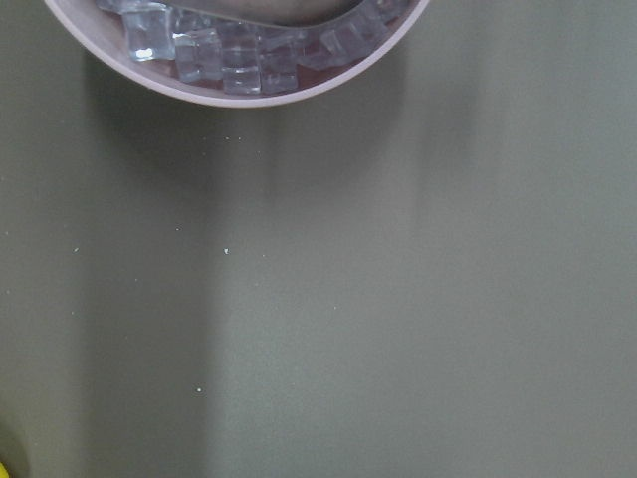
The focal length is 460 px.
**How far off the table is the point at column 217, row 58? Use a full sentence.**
Measured up from the table, the point at column 217, row 58 is at 1.9 in.

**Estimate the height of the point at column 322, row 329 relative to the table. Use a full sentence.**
The point at column 322, row 329 is 0.0 in above the table.

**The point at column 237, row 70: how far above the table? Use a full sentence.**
Relative to the table, the height of the point at column 237, row 70 is 1.8 in.

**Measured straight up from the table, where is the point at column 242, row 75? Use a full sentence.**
The point at column 242, row 75 is 1.8 in above the table.

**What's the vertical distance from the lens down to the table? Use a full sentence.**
The camera is 12.2 in above the table.

